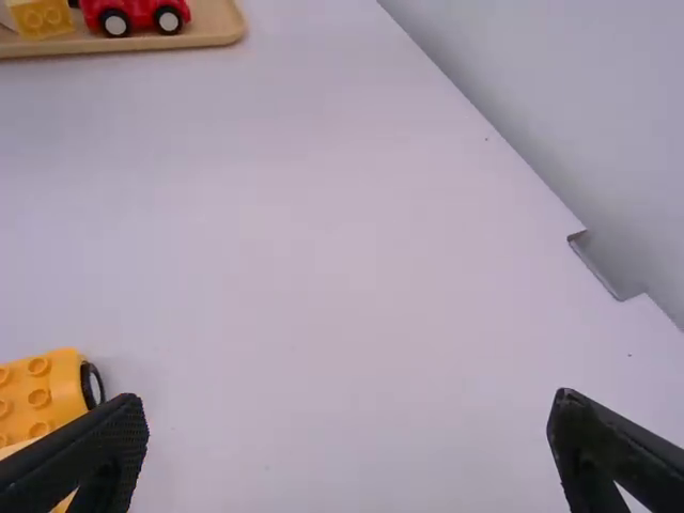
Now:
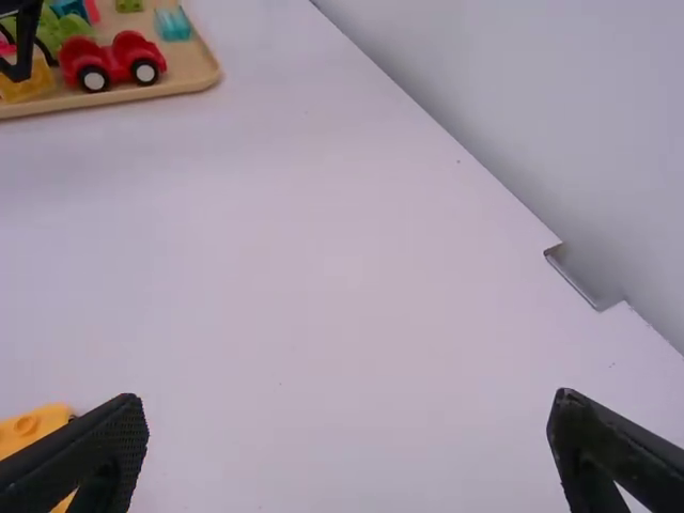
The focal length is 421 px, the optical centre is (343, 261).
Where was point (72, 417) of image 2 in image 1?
[84, 363]
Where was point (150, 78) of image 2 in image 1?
[173, 27]
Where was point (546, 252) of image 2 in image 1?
[570, 238]
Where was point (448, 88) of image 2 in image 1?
[480, 61]
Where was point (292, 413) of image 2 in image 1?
[304, 377]
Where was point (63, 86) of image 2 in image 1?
[83, 28]
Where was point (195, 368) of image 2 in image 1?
[208, 325]
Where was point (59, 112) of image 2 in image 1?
[78, 56]
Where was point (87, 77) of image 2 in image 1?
[108, 20]
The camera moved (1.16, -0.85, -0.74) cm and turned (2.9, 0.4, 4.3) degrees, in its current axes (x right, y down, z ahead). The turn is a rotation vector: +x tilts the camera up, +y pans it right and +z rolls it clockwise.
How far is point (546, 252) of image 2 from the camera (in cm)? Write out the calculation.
Same point in image 1: (570, 238)
Lens distortion: small
Without the rotation = (570, 238) rotated by (-2.9, -0.4, -4.3) degrees = (564, 243)
Shift in x = 564 − 546 = 18 px
Pixels from centre = 564 − 343 = 221 px
Depth = (focal length × move right − pixels from centre × move ahead) ÷ shift = (421 × 1.16 − 221 × (-0.74)) ÷ 18 = (488.36 − (-163.54)) ÷ 18 = 651.9 ÷ 18 = 36.2 cm
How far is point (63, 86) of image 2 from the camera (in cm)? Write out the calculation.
Same point in image 1: (83, 28)
Lens distortion: small
Without the rotation = (83, 28) rotated by (-2.9, -0.4, -4.3) degrees = (70, 74)
Shift in y = 74 − 86 = -12 px
Pixels from centre = 74 − 261 = -187 px
Depth = (focal length × move down − pixels from centre × move ahead) ÷ shift = (421 × (-0.85) − (-187) × (-0.74)) ÷ (-12) = (-357.85 − 138.38) ÷ (-12) = -496.23 ÷ (-12) = 41.4 cm
